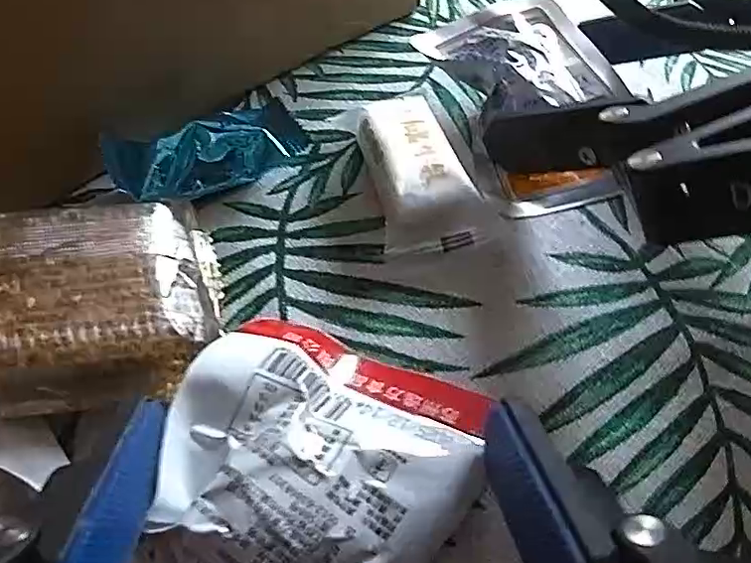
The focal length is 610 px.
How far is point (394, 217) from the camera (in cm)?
15.4
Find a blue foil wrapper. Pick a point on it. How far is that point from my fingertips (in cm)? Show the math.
Where the fingertips would meet: at (325, 409), depth ≈ 13.1 cm
Blue foil wrapper: at (224, 149), depth ≈ 16.6 cm
Ahead = object depth - fingertip depth = 16.6 - 13.1 = 3.5 cm
Right of the fingertips ≈ -2.8 cm
Down from the fingertips ≈ -6.3 cm
Distance = √(ahead² + right² + down²) = √(3.5² + (-2.8)² + (-6.3)²) = 7.7 cm
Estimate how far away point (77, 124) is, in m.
0.167
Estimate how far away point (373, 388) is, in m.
0.127
